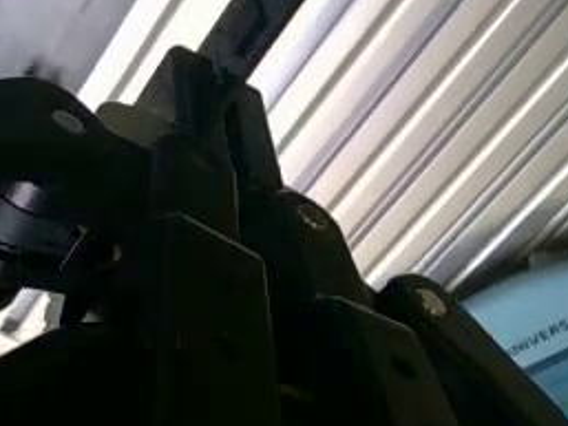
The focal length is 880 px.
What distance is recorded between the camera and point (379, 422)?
0.083 m

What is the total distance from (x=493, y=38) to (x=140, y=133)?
0.965 ft

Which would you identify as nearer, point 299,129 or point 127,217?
point 127,217

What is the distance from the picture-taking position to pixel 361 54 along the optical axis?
385 millimetres

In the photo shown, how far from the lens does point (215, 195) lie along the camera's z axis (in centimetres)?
11.1

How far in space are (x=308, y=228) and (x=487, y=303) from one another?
0.328 m

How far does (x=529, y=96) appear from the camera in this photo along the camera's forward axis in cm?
40.6

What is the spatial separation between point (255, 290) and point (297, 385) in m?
0.012

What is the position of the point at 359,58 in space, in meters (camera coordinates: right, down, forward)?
(0.032, -0.068, 0.386)

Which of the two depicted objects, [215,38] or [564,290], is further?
[564,290]

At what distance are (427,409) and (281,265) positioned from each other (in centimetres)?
3.0

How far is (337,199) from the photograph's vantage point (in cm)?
42.7

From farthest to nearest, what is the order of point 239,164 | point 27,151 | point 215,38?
point 215,38, point 239,164, point 27,151

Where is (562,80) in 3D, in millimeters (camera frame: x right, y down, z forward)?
(123, -60, 403)

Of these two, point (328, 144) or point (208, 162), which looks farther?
point (328, 144)

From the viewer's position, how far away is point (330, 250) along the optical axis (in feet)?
0.380

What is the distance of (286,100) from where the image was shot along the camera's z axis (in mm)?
393

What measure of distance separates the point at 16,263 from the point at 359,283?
0.139 feet

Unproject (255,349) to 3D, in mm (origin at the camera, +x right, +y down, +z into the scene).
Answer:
(-3, 13, 85)

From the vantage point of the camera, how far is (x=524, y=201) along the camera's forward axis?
44.0 centimetres

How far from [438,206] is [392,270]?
0.136 feet

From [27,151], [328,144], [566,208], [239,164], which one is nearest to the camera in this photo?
[27,151]

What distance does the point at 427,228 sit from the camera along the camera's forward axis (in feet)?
1.444
